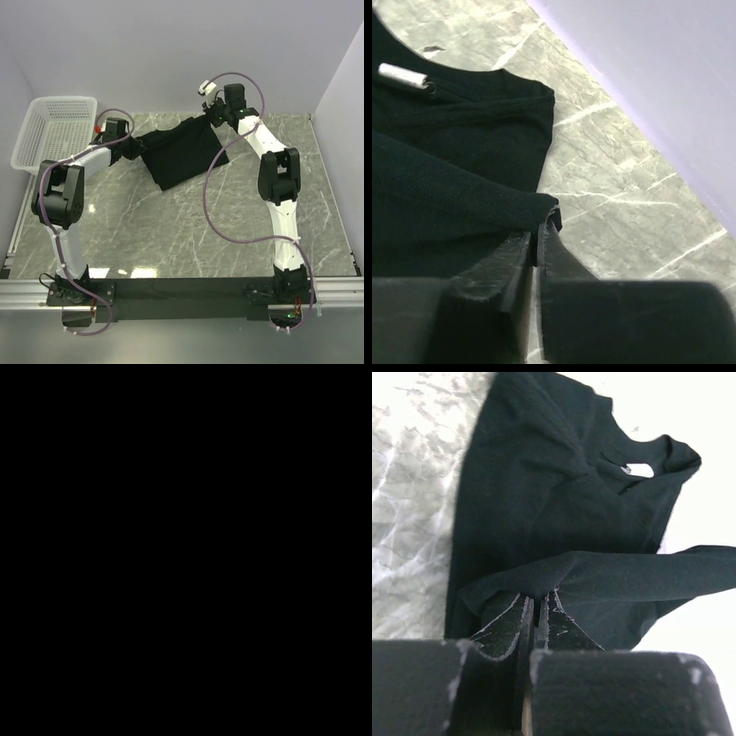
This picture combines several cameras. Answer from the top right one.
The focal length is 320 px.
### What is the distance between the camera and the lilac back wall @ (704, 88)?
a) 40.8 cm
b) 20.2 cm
b

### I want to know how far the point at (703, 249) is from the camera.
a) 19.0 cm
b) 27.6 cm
b

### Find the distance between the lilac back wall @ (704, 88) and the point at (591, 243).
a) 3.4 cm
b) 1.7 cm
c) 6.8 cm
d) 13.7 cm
d

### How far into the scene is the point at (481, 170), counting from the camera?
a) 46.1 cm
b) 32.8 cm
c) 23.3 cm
c

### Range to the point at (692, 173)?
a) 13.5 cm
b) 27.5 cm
b

